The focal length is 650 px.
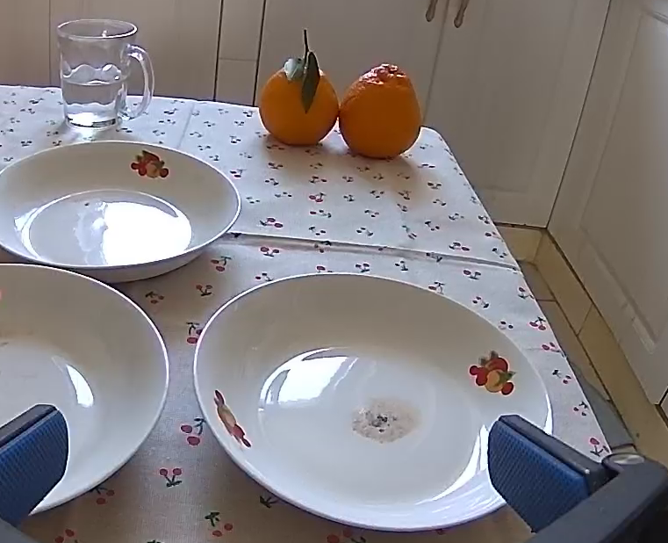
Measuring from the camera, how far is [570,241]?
1493 millimetres

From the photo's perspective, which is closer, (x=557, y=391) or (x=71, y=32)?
(x=557, y=391)

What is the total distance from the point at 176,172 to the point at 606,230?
109.5cm

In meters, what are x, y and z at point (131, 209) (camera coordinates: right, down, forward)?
(-0.151, -0.046, 0.472)

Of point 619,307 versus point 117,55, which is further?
point 619,307

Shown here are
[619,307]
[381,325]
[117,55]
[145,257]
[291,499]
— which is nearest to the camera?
[291,499]

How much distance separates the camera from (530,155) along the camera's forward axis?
1.501 metres

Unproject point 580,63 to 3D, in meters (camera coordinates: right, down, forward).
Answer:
(0.573, -0.471, 1.376)

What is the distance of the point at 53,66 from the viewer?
1286 mm

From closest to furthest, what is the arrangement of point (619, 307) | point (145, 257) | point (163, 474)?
1. point (163, 474)
2. point (145, 257)
3. point (619, 307)

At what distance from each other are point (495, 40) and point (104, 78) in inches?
39.60

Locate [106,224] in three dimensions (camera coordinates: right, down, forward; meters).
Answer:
(-0.164, -0.034, 0.452)

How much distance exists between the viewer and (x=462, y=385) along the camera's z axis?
1.191 ft

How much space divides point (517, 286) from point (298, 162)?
241mm

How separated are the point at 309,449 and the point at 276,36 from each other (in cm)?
115.5

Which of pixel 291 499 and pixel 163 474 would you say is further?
pixel 163 474

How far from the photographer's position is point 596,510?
76 millimetres

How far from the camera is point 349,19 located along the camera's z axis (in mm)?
1299

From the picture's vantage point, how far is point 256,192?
54.1cm

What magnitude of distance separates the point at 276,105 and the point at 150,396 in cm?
39.7

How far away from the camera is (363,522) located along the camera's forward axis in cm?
24.8

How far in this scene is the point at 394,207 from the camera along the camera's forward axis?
0.561 m

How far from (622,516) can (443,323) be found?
12.20 inches
